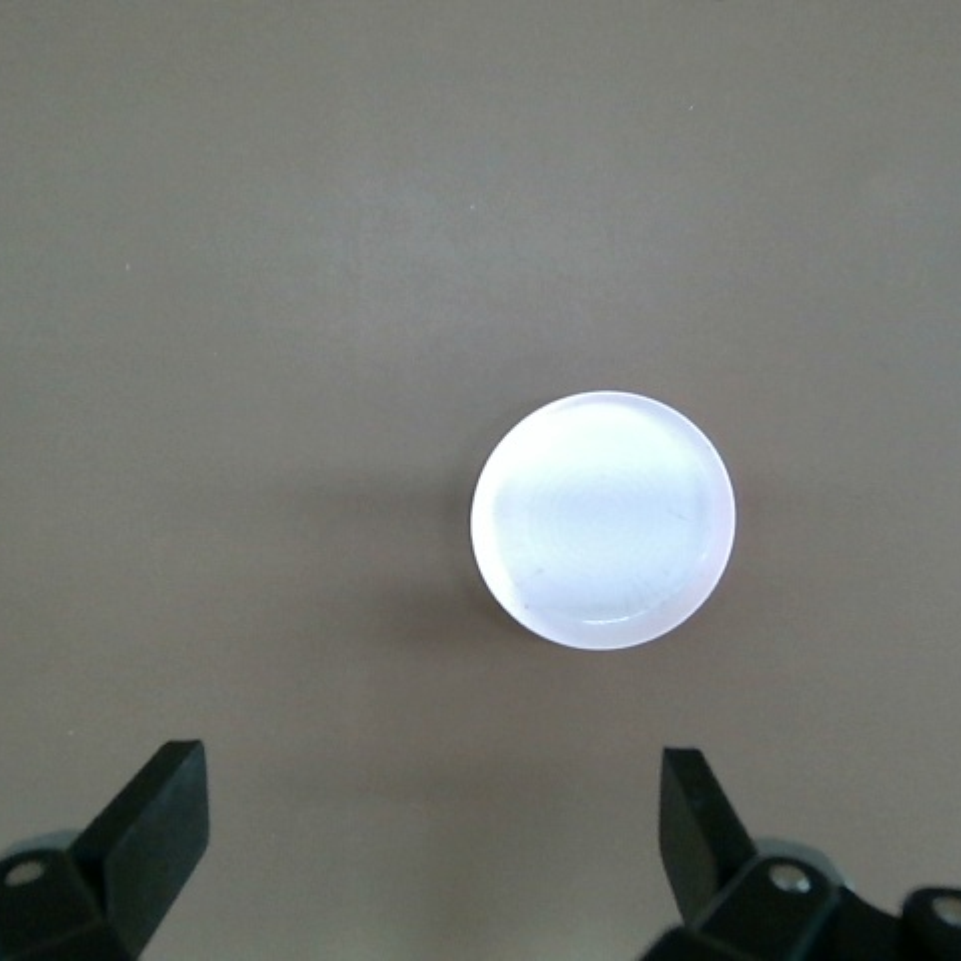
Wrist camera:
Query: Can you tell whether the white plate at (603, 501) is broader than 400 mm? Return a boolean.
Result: false
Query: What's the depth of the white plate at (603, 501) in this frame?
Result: Depth: 0.556 m.
